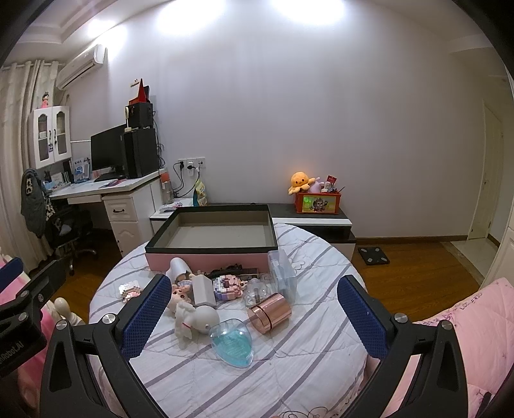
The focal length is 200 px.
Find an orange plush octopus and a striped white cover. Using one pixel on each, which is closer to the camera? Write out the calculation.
Orange plush octopus: at (300, 182), depth ≈ 138.3 cm
Striped white cover: at (307, 366), depth ≈ 20.2 cm
Depths: 20.2 < 138.3
Closer: striped white cover
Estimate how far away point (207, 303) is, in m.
0.292
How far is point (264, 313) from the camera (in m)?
0.258
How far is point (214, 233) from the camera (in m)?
0.544
